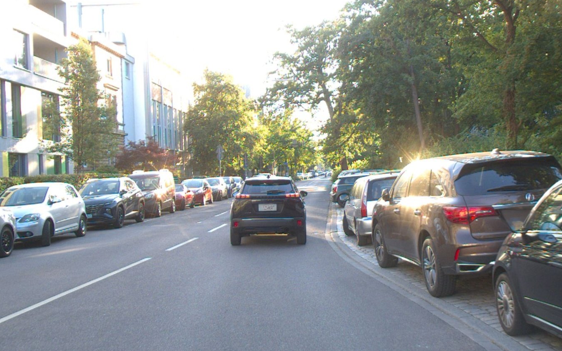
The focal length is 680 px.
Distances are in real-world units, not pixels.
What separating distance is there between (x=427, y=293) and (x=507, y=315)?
2382mm

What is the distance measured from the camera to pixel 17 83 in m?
38.7

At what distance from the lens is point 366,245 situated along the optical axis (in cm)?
1425

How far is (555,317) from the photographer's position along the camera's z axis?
5347 mm

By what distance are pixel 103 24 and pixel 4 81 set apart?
30373mm

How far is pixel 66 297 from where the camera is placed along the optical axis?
9.27m

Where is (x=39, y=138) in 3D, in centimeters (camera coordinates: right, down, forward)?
(-1447, -216, 4162)

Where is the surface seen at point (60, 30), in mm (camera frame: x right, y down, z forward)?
(-14439, -9050, 45251)

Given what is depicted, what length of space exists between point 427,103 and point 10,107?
22.7 m

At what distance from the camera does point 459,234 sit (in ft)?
25.1

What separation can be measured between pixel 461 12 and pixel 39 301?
12.8 metres

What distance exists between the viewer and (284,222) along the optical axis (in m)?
14.8

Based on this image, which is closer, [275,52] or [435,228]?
[435,228]

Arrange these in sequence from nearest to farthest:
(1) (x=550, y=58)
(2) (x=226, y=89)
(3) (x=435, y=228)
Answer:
(3) (x=435, y=228) < (1) (x=550, y=58) < (2) (x=226, y=89)

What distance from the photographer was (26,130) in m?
40.0

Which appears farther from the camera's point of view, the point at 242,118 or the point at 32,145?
the point at 242,118

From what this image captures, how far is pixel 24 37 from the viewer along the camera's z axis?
1589 inches

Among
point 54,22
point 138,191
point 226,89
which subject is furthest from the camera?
point 226,89

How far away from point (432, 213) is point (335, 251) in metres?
6.07

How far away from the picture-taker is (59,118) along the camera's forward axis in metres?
40.3

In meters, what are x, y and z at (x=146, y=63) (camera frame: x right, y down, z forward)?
(-12.91, -10.36, 66.19)

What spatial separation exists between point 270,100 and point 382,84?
48.4m
